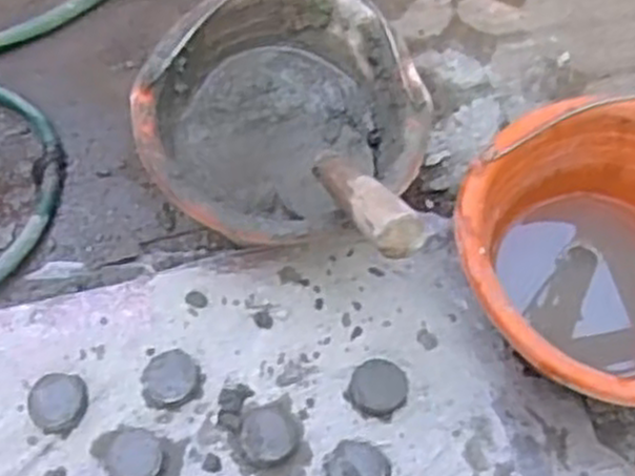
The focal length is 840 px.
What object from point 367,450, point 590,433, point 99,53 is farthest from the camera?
point 99,53

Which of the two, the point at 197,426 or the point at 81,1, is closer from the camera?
the point at 197,426

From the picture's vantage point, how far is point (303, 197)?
2.424ft

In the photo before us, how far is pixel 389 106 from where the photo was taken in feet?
2.420

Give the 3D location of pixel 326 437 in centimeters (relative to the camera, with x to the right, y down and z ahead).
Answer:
(0.7, 15.7, 66.5)

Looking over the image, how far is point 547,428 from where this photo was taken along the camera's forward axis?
28.75 inches

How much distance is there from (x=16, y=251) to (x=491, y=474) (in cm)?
46.9

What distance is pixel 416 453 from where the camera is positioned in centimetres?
66.0

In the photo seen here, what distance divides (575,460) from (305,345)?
24.7 centimetres

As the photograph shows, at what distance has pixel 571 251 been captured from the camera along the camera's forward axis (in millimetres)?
767

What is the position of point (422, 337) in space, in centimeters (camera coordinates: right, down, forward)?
(8.7, 8.3, 70.5)

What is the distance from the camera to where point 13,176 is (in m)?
0.831

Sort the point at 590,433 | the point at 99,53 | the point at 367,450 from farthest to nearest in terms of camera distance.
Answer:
1. the point at 99,53
2. the point at 590,433
3. the point at 367,450

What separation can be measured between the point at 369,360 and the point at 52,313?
0.267m

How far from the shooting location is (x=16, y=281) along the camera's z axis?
0.784 m

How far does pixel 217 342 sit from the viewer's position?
69.5cm

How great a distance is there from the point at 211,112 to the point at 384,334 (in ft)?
0.825

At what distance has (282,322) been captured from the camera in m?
0.705

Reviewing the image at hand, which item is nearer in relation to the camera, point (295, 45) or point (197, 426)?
point (197, 426)

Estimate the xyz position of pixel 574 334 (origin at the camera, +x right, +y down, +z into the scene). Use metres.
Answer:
(0.233, 0.087, 0.770)

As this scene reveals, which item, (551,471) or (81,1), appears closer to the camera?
(551,471)

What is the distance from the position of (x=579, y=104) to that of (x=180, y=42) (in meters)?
0.343
